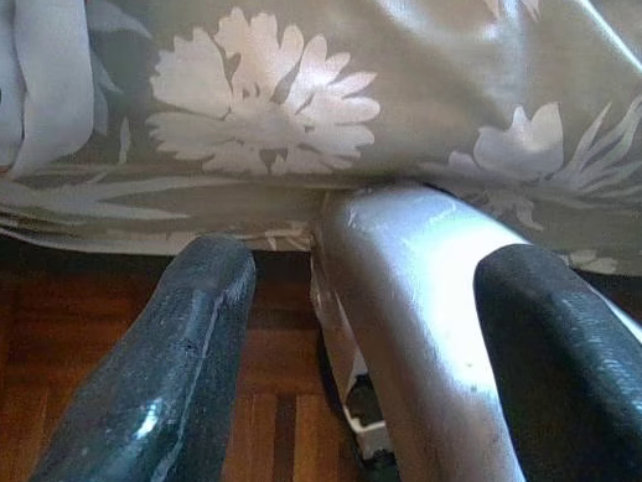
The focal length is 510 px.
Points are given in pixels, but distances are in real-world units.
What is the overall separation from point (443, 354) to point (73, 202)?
0.850 feet

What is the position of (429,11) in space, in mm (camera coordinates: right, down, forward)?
(49, -104, 225)

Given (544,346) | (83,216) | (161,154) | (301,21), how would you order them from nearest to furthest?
1. (544,346)
2. (301,21)
3. (161,154)
4. (83,216)

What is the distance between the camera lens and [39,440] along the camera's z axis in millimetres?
560

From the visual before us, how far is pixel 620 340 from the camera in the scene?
0.065 meters

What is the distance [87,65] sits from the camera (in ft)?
0.615

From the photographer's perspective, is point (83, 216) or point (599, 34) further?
point (83, 216)

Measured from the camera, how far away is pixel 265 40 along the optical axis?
0.225m

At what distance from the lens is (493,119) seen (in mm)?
246

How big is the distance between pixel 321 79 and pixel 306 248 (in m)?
0.177

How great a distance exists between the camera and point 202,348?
64mm

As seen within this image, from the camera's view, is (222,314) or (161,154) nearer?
(222,314)

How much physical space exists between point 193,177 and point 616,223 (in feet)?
1.007

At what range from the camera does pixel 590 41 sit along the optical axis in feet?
0.766

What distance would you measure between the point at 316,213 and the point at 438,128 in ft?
0.369

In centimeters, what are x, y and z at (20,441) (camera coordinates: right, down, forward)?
(-33.6, 22.4, 55.8)

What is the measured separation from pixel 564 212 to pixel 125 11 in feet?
0.960

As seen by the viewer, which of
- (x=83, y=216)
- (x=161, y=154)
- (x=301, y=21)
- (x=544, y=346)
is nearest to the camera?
(x=544, y=346)

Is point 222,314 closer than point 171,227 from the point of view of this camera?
Yes

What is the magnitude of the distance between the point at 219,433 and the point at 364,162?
0.207 m

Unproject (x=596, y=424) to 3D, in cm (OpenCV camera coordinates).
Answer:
(3.4, 2.2, 6.0)

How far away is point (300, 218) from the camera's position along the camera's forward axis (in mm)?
343

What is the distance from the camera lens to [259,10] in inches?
8.76
